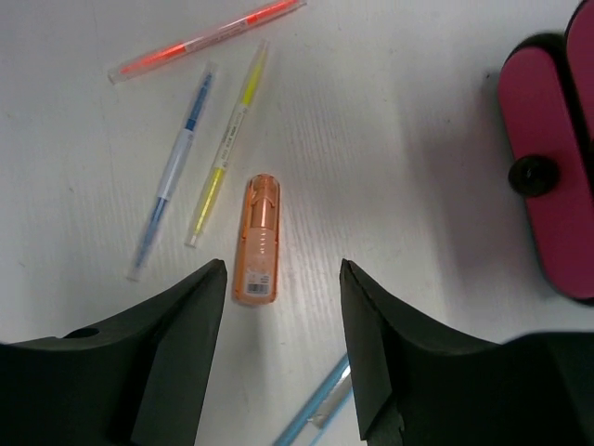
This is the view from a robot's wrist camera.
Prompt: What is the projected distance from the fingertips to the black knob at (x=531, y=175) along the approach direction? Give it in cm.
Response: 10 cm ahead.

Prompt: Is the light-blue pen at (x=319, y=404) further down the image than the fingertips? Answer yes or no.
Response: Yes.

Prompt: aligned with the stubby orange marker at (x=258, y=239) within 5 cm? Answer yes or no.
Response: No

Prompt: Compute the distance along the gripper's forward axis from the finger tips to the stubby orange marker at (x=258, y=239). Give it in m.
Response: Approximately 0.06 m.

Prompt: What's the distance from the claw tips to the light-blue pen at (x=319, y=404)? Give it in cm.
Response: That's about 14 cm.

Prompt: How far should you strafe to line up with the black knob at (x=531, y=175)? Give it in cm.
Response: Just about 17 cm to the right.

